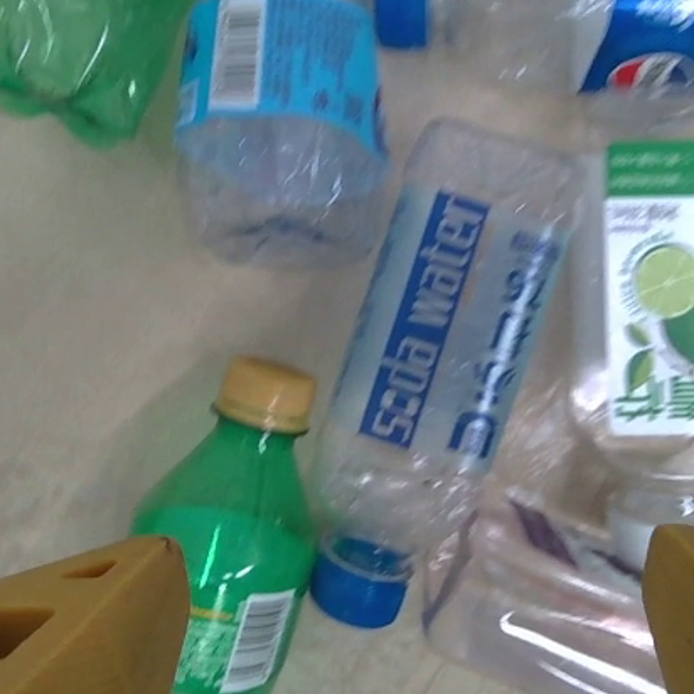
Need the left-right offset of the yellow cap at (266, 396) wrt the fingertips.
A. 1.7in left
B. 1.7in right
A. 1.7in left

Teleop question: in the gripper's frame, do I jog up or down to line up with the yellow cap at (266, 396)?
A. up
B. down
B. down

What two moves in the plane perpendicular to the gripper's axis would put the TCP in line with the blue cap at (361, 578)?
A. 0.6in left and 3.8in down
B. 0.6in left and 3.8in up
A. 0.6in left and 3.8in down

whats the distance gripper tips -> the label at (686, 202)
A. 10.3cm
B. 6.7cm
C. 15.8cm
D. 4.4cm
C. 15.8cm

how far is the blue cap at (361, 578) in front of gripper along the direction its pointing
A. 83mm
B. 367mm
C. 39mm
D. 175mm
A. 83mm

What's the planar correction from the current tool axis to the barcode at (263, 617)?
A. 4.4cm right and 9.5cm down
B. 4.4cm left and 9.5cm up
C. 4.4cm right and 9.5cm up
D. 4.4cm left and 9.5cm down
D. 4.4cm left and 9.5cm down

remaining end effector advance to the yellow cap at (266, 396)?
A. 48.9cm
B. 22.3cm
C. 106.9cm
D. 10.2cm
D. 10.2cm

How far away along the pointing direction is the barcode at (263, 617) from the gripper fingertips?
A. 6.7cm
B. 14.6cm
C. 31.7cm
A. 6.7cm

